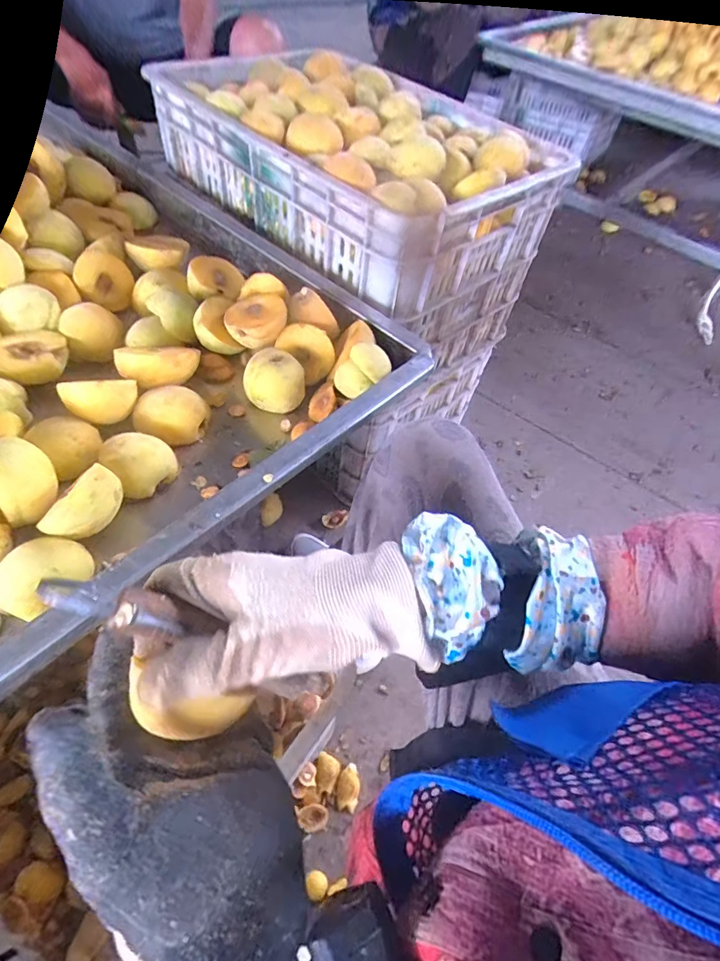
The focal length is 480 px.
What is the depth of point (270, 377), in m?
0.465
